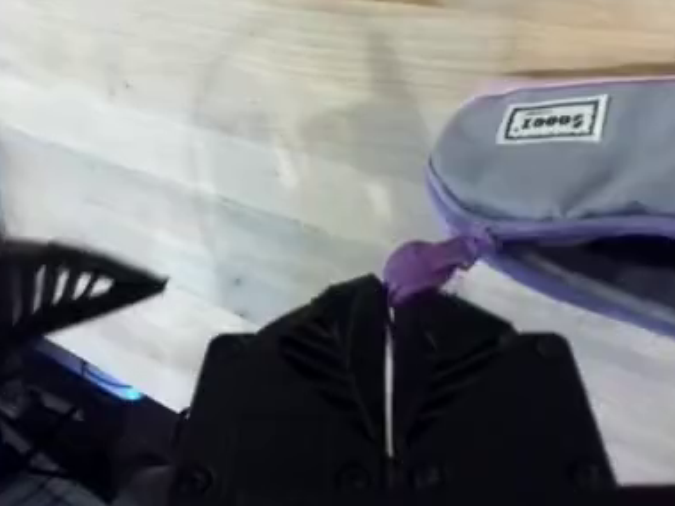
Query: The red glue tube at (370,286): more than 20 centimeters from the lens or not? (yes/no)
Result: No red glue tube visible
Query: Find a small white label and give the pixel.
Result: (553,119)
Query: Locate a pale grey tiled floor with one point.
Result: Not in view
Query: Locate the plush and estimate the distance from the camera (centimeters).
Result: Can't see any plush
